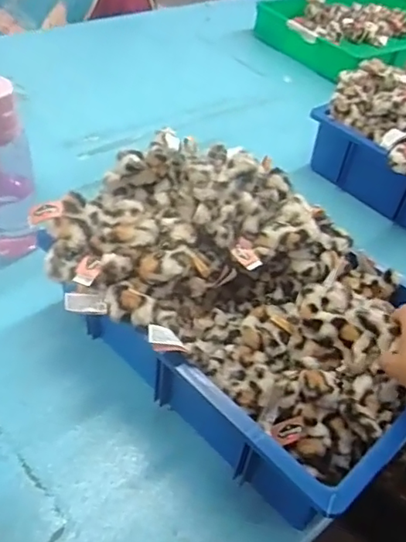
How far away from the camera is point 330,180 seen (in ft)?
3.336

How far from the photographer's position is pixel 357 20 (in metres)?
1.639

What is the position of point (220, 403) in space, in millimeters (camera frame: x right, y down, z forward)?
(17, 126, 494)

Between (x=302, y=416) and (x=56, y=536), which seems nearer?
(x=56, y=536)

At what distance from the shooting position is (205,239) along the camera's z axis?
65.4cm

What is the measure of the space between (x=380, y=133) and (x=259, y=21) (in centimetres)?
75.5

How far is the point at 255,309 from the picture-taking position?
644 mm

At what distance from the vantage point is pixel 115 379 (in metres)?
0.616

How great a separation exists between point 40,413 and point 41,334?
0.114m

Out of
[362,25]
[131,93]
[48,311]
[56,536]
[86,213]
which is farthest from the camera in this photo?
[362,25]

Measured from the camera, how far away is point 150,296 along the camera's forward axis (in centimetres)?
56.8

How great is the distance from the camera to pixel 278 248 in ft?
2.120

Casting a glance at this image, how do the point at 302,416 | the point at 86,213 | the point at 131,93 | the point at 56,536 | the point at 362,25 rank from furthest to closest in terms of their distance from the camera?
1. the point at 362,25
2. the point at 131,93
3. the point at 86,213
4. the point at 302,416
5. the point at 56,536

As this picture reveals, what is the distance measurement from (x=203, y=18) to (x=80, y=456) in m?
1.395

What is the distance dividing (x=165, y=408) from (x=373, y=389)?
9.16 inches

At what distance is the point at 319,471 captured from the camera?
20.93 inches

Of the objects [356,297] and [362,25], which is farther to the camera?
[362,25]

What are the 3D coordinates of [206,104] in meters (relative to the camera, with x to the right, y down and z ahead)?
(0.008, -0.370, 1.218)

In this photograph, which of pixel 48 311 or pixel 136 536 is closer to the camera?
pixel 136 536

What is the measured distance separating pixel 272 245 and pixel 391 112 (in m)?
0.430

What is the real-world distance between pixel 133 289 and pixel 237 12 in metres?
1.328

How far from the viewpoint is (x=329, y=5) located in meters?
1.589

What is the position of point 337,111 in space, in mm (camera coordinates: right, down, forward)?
(244, -287, 975)
